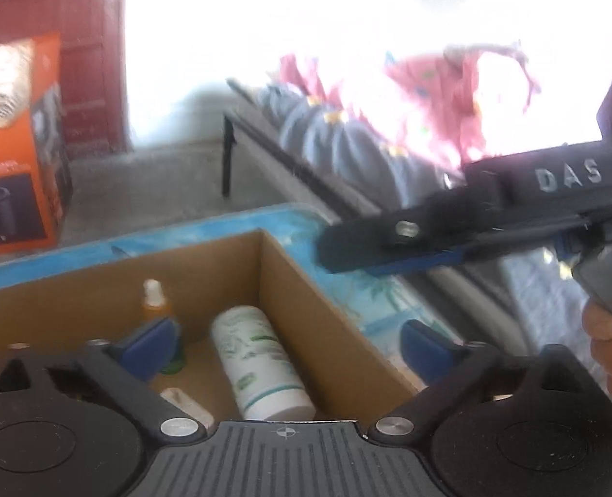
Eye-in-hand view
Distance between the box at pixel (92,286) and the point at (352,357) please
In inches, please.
My estimate is 7.7 inches.

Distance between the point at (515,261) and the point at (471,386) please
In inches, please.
My estimate is 15.4 inches.

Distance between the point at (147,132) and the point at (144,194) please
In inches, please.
My estimate is 21.2 inches.

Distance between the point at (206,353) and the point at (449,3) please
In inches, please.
My estimate is 94.4 inches.

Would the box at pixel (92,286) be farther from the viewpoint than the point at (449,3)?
nope

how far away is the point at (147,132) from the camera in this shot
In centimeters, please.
Estimated at 175.5 centimeters.

